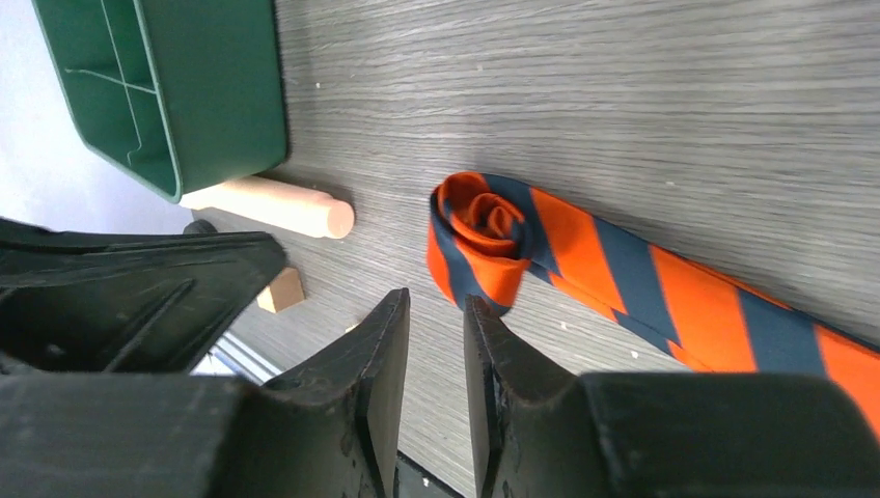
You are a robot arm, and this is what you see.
1. Which side, left or right, should the arm veer to deliberately nudge the dark green plastic tray at <166, 62>?
Left.
2. Would shoving the dark green plastic tray at <166, 62> leftward bring it closer to the middle of the picture?
No.
